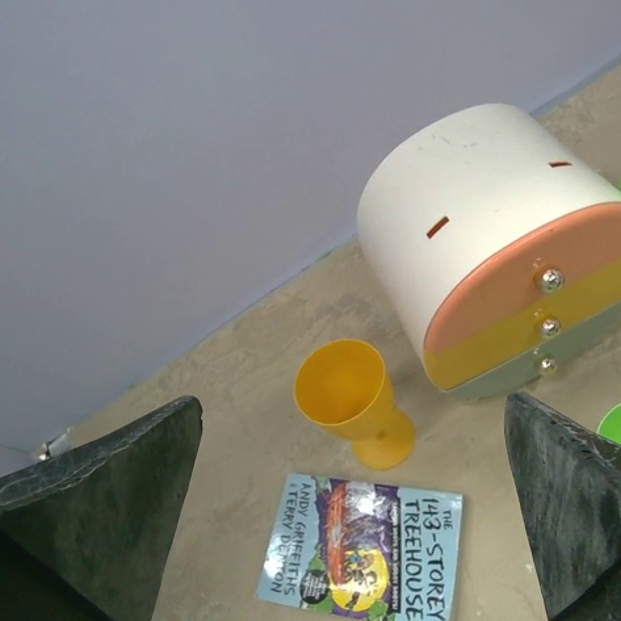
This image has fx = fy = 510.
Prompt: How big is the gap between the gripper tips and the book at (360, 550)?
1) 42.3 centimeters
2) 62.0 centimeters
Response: 1)

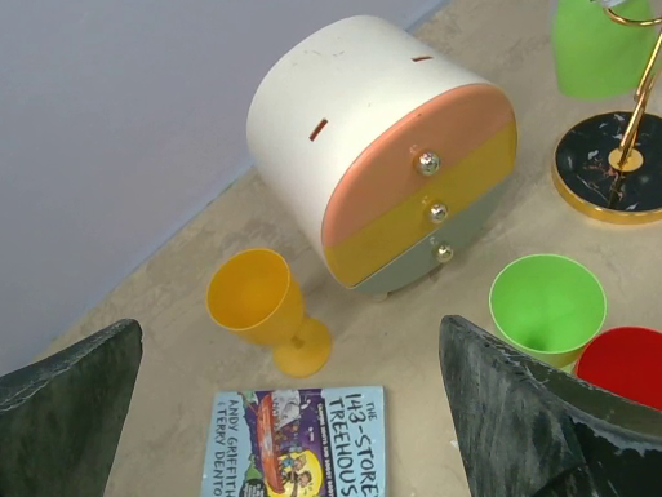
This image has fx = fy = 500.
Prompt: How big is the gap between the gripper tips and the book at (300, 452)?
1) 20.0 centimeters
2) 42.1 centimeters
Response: 2)

